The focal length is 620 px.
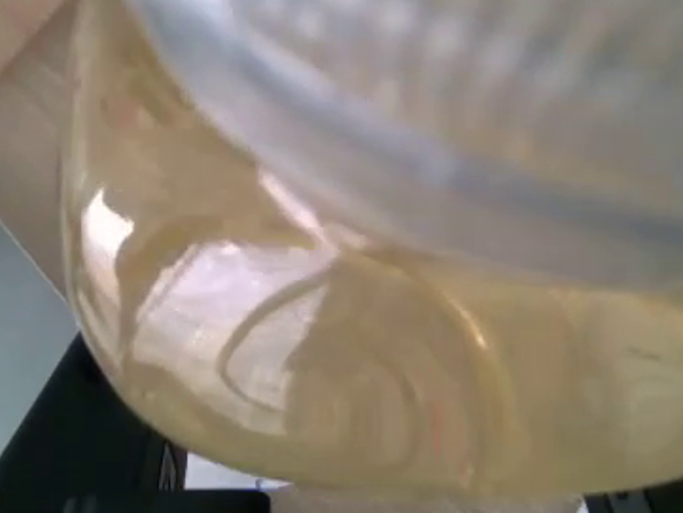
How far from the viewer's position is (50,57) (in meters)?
0.618

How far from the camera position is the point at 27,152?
1.858ft

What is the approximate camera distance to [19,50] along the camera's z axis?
61.1 centimetres

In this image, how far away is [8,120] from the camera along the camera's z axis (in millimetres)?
599

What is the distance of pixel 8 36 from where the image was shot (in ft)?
1.956
